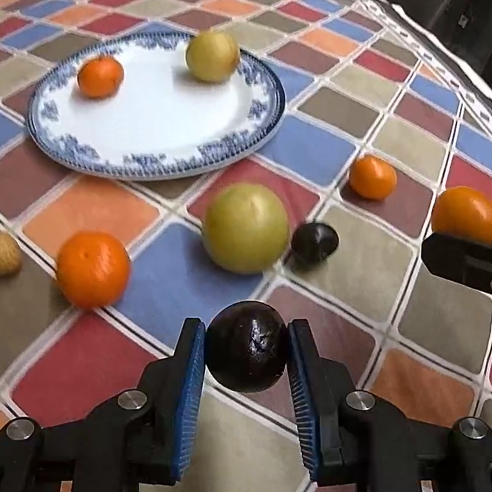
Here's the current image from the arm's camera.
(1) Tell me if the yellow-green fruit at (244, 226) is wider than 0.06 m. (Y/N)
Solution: N.
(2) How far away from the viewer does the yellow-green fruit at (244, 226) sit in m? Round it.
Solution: 0.19 m.
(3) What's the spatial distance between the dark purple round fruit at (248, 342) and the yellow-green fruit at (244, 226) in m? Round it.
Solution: 0.09 m.
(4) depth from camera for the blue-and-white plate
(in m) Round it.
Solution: 0.28 m.
